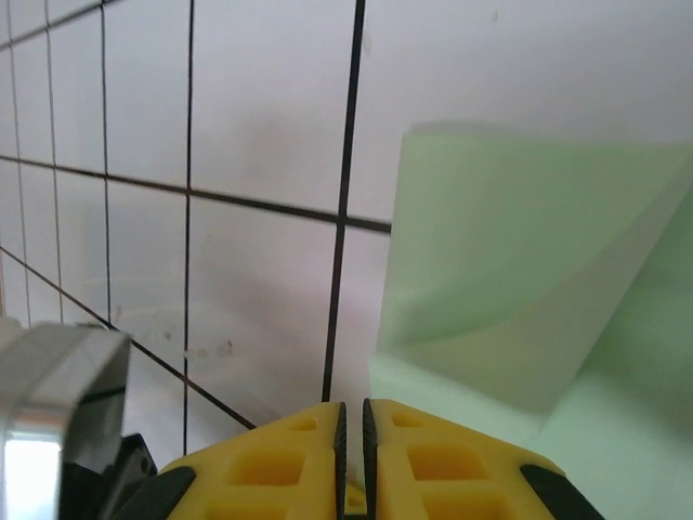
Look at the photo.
* **farther one between the surface at (144, 242) and the surface at (607, 63):** surface at (144, 242)
* **farther one between the surface at (125, 184) and the surface at (441, 130):** surface at (125, 184)
* **farther one between the surface at (469, 78) and the surface at (23, 439):** surface at (469, 78)
* **range to the surface at (593, 265) (cm):** 10
